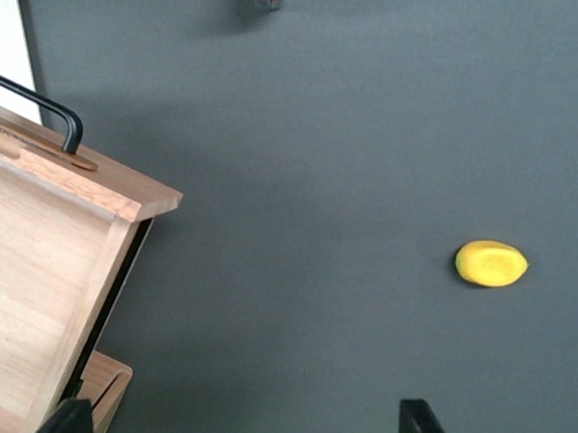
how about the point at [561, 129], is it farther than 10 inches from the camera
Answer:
Yep
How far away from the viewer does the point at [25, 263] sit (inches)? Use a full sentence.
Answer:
The point at [25, 263] is at a depth of 18.1 inches.
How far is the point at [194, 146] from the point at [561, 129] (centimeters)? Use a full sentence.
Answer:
The actual distance between the point at [194, 146] and the point at [561, 129] is close to 45.6 centimeters.
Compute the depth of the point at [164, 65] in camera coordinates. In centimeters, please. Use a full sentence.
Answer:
From the lens, the point at [164, 65] is about 63.9 centimeters away.
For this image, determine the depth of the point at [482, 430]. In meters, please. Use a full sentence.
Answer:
The distance from the camera to the point at [482, 430] is 0.713 meters.
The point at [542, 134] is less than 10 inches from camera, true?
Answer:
Nope
